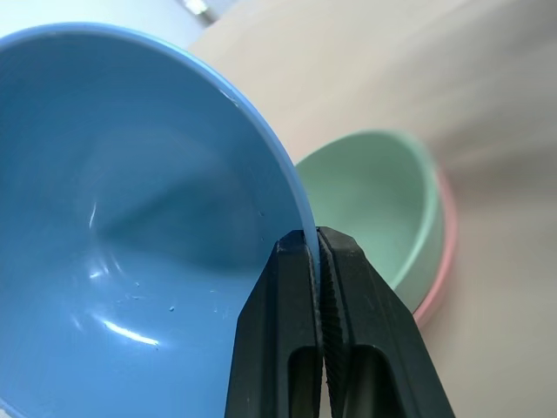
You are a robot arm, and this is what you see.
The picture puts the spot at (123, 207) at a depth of 13.6cm.
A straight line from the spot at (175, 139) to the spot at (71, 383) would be 10.7cm long.
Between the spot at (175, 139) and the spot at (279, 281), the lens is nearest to the spot at (279, 281).
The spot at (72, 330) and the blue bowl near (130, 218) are 5.5cm apart.
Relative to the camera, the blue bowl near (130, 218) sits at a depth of 13.7cm.
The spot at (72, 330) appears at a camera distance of 14.2cm.
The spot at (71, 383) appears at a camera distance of 13.6cm.
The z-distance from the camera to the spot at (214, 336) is 13.5cm.
